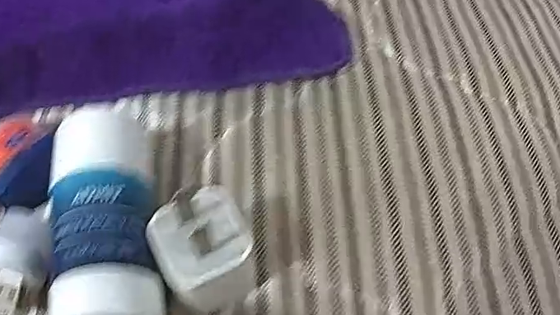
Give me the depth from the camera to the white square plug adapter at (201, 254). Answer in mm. 143 millimeters
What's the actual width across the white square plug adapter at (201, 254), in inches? 1.2 inches
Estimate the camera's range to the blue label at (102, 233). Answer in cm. 14.3 centimeters
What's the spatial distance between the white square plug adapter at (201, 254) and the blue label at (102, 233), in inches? 1.2 inches
